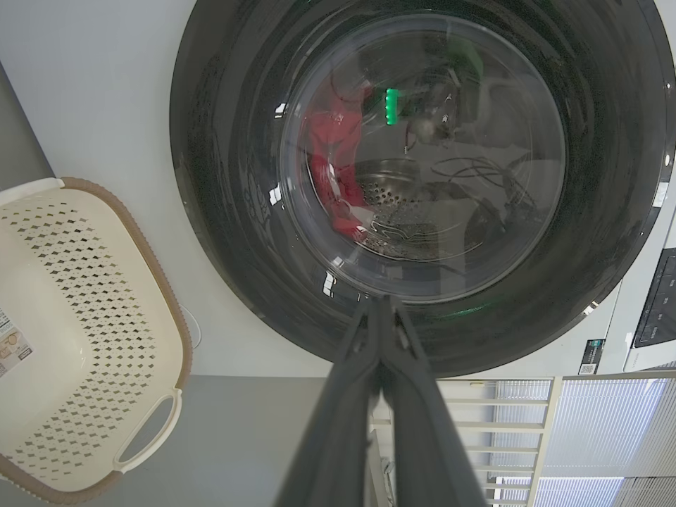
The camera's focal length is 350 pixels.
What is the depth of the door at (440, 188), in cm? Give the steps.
Real size: about 42.2 cm
Endpoints: (180, 188), (656, 188)
Apparent size = 656 - 180 = 476 px
Distance from the camera = focal length * real size / apparent size = 350 * 42.2 / 476 = 31.0 cm
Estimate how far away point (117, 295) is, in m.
0.403
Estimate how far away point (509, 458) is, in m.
1.495
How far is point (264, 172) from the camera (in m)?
0.334
